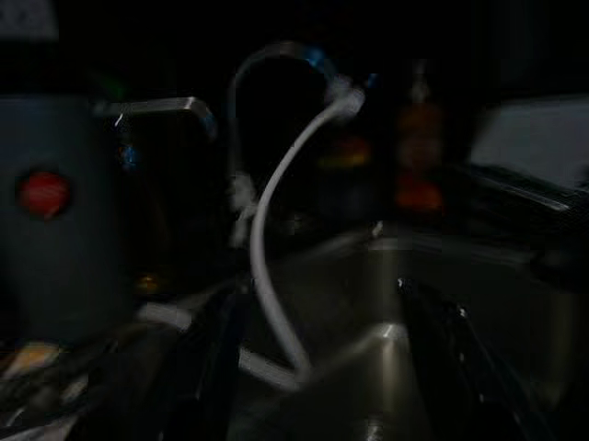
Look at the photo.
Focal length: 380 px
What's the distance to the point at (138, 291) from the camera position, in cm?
44.8 cm
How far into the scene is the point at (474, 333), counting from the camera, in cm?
7.9 cm
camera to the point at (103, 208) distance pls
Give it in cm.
36.5 cm
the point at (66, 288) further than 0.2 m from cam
Yes
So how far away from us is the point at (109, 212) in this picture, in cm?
37.3 cm
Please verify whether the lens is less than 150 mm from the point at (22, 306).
No
